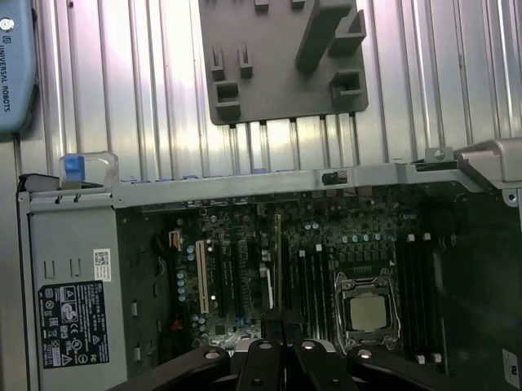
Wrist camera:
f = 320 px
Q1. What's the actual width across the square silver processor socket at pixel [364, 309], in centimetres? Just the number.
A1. 4.5

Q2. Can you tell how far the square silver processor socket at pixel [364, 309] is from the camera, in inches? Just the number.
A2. 15.5

